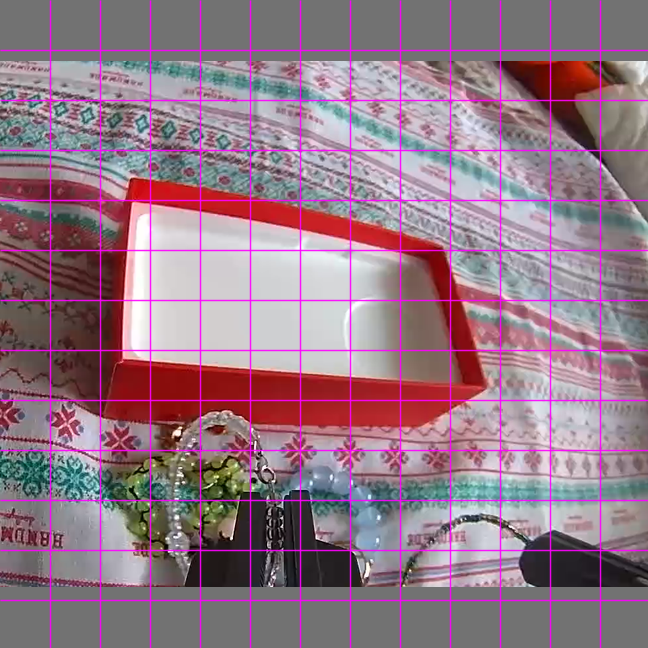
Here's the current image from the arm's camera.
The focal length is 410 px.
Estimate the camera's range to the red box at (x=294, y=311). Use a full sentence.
From the look of it, the red box at (x=294, y=311) is 23.5 cm from the camera.
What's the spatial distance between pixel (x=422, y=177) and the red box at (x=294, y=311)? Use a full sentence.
The direct distance between pixel (x=422, y=177) and the red box at (x=294, y=311) works out to 24.7 cm.
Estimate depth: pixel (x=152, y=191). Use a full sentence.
The camera is separated from pixel (x=152, y=191) by 20.8 cm.
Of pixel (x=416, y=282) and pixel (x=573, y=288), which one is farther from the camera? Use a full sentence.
Depth comparison of pixel (x=573, y=288) and pixel (x=416, y=282): the farther is pixel (x=573, y=288).
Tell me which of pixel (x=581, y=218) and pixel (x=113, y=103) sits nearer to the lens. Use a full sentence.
Between pixel (x=581, y=218) and pixel (x=113, y=103), the one more in the foreground is pixel (x=113, y=103).
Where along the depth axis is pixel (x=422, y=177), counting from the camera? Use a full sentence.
The depth at pixel (x=422, y=177) is 41.9 cm.
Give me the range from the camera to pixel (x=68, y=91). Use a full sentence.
The camera sees pixel (x=68, y=91) at a depth of 25.9 cm.
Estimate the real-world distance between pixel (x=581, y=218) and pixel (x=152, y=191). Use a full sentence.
From pixel (x=581, y=218) to pixel (x=152, y=191) it is 48.8 cm.
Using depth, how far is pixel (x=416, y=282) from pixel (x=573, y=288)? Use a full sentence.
Between pixel (x=416, y=282) and pixel (x=573, y=288), the distance is 28.9 cm.
